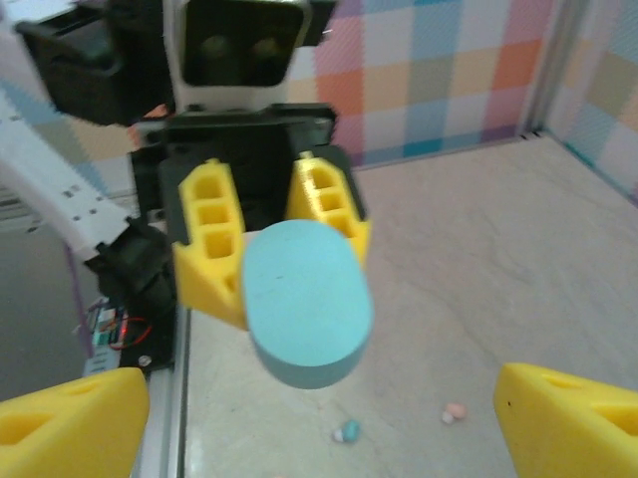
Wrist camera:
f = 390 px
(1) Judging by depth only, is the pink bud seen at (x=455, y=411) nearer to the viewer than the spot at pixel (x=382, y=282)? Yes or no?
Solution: yes
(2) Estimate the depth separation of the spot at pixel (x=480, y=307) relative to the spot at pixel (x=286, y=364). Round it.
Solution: 40 centimetres
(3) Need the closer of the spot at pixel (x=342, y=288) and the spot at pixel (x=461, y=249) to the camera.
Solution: the spot at pixel (x=342, y=288)
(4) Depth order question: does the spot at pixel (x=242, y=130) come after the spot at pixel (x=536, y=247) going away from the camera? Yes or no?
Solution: no
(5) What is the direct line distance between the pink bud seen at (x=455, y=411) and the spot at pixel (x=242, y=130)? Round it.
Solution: 38 centimetres
